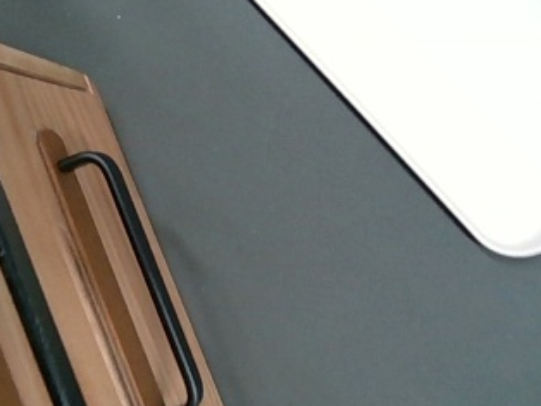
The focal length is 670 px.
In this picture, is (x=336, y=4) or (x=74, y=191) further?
(x=336, y=4)

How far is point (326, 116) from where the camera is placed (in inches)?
19.26

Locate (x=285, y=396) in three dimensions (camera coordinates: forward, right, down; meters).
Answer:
(0.508, 0.010, 0.147)

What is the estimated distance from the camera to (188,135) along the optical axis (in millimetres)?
502

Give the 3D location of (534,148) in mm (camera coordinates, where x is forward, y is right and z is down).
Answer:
(472, 177, -37)

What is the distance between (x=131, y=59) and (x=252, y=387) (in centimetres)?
27.0

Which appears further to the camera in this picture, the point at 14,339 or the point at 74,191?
the point at 74,191

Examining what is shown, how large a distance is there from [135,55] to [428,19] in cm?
21.4

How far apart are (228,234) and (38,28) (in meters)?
0.223

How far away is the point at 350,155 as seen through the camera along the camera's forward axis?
0.489 m

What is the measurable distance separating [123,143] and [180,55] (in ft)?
0.265

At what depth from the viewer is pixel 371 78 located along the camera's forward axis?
18.92 inches

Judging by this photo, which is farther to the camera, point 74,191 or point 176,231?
point 176,231

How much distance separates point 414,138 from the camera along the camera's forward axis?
48.0cm

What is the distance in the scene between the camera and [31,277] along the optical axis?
234 millimetres

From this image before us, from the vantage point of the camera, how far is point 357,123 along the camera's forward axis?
1.599 feet

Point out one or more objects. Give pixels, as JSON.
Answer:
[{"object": "thin black wire handle", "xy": [45, 338]}]

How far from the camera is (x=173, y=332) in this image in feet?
1.246
